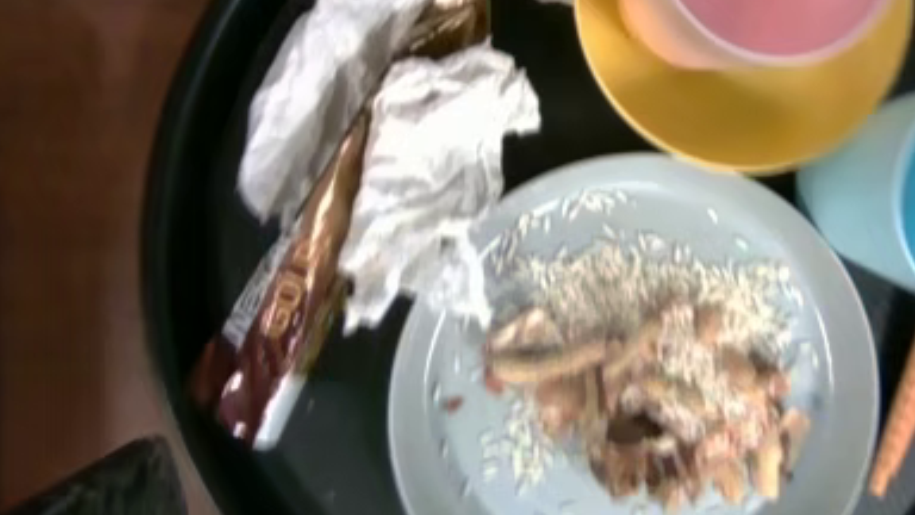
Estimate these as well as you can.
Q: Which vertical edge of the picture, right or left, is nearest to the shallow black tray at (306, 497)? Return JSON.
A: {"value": "left"}
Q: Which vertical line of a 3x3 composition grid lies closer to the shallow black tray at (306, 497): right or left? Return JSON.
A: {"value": "left"}
